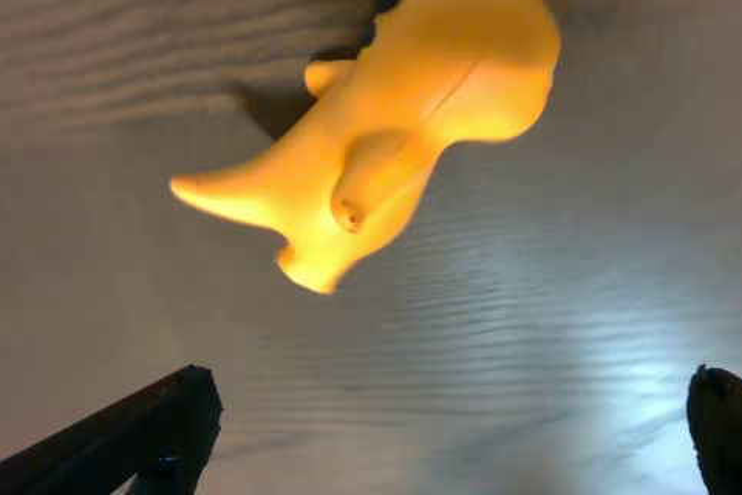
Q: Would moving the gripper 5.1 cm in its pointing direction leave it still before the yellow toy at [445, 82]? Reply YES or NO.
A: YES
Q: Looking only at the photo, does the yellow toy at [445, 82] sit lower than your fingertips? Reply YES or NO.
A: NO.
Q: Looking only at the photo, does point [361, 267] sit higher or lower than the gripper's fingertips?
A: In the photo, point [361, 267] appears higher than the gripper's fingertips.
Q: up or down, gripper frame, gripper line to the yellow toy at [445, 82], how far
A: 3.9 cm up in the tool frame.
